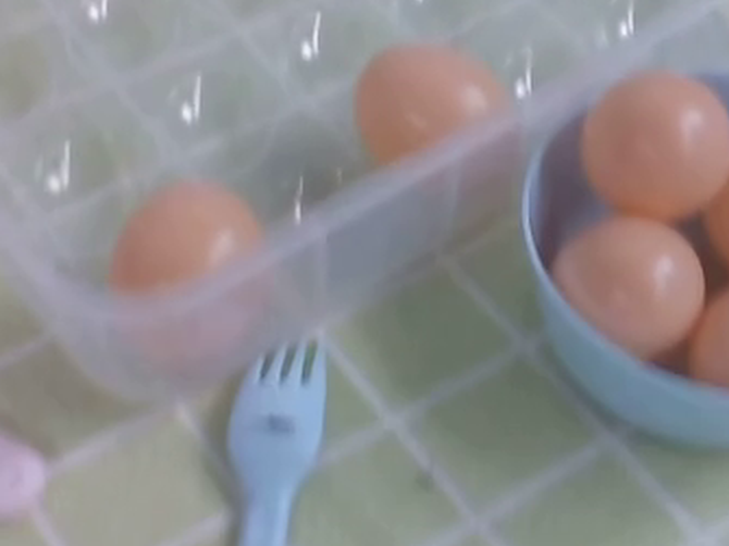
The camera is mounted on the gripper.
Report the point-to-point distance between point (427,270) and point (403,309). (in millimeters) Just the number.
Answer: 16
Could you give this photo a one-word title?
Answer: Eggs
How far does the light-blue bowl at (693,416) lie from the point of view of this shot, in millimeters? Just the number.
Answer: 334
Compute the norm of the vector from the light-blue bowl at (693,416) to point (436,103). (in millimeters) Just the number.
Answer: 116
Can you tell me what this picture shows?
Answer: It shows brown eggs in a clear plastic container and a light-blue bowl, with a blue fork between them on a green tiled surface.
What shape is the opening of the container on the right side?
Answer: It looks round, with a curved rim that runs out of the frame.
